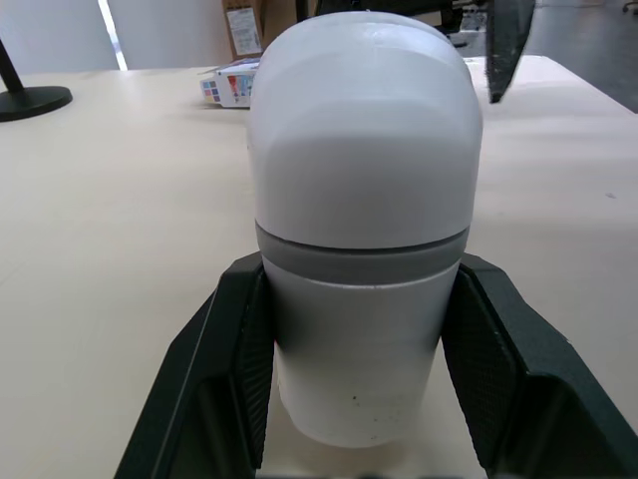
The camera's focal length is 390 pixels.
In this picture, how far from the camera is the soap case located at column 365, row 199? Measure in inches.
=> The camera is 2.5 in from the soap case located at column 365, row 199.
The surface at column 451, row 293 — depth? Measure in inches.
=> Close to 3.2 in.
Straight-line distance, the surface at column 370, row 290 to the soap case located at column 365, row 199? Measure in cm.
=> Approximately 1.6 cm.
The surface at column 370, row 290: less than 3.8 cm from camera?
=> no
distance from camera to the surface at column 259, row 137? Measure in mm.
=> Looks like 68 mm.
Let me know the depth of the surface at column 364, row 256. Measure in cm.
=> Close to 6.6 cm.
